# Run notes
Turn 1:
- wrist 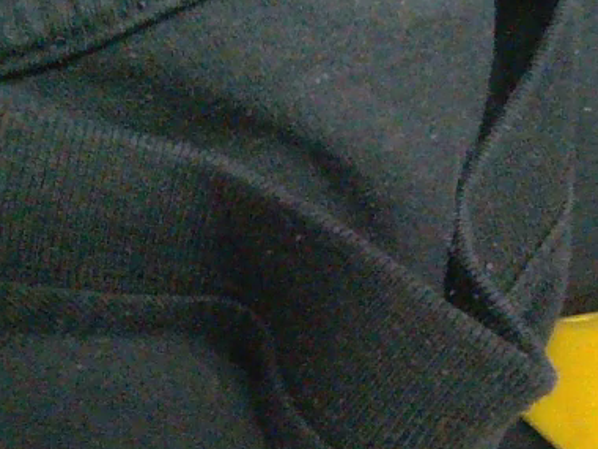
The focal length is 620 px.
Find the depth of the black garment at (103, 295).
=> approx. 0.062 m
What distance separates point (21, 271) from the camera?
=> approx. 0.057 m
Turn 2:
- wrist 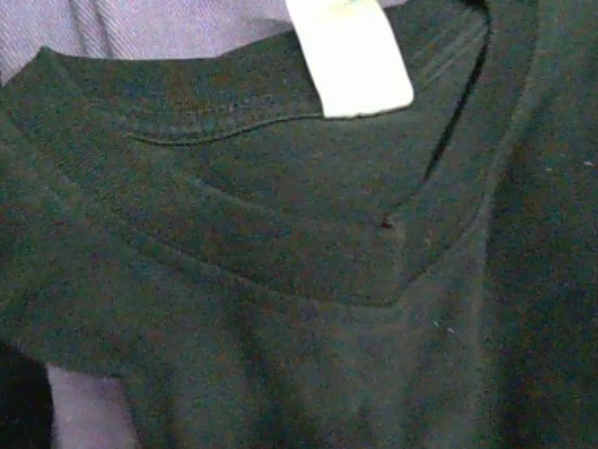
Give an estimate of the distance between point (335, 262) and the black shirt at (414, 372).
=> approx. 0.039 m
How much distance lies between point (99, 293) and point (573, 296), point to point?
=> approx. 0.139 m
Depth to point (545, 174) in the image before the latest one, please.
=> approx. 0.087 m
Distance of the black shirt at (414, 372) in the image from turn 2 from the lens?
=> approx. 0.167 m
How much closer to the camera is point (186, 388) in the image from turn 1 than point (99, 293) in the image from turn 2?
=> 0.078 m
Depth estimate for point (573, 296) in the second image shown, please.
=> approx. 0.190 m
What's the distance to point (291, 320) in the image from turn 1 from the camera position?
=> approx. 0.065 m
